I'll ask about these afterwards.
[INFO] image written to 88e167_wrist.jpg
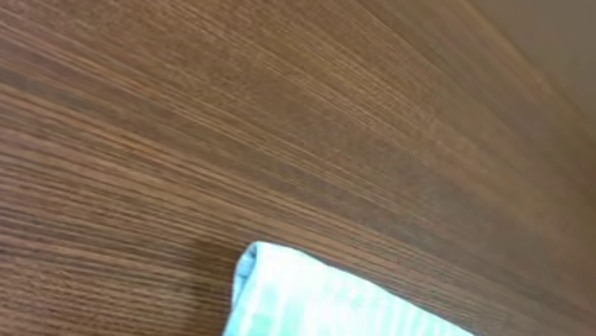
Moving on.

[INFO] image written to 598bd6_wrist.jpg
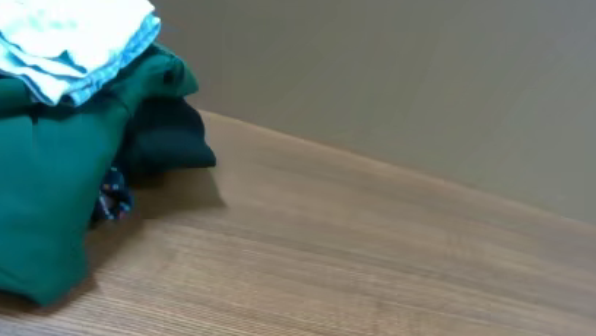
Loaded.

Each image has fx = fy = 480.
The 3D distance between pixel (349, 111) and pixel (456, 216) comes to 18.4cm.
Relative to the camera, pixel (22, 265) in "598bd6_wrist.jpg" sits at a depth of 28.9cm.
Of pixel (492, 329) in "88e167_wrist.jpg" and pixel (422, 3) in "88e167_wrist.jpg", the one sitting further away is pixel (422, 3) in "88e167_wrist.jpg".
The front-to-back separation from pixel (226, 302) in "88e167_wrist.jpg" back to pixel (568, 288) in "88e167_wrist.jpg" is 15.8cm.
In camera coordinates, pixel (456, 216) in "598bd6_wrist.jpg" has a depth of 53.6cm.
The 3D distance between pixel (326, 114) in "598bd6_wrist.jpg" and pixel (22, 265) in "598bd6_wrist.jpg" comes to 38.9cm.
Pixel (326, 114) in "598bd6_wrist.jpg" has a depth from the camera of 60.2cm.
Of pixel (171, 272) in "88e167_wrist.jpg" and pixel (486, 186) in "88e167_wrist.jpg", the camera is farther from pixel (486, 186) in "88e167_wrist.jpg".
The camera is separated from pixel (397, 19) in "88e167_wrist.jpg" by 30.0cm.
